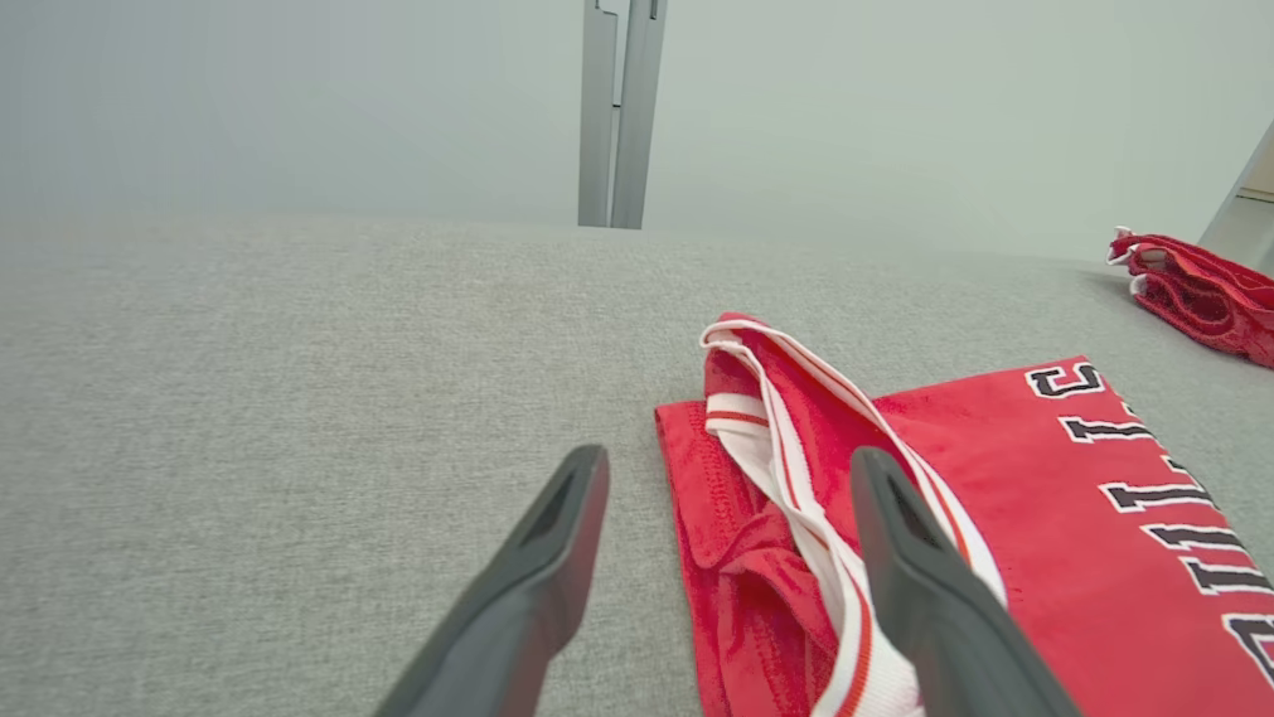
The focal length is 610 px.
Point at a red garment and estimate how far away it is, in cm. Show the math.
Location: (1229, 306)
Endpoints: (1227, 352), (1257, 273)
Size in the image = sqrt((1257 - 1227)^2 + (352 - 273)^2) = 85 px
Actual size: about 5.9 cm
Distance from the camera = focal length * actual size / size in the image = 610 * 5.9 / 85 = 42.3 cm
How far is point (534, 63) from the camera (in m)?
0.603
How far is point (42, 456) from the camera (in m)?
0.188
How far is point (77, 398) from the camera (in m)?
0.209
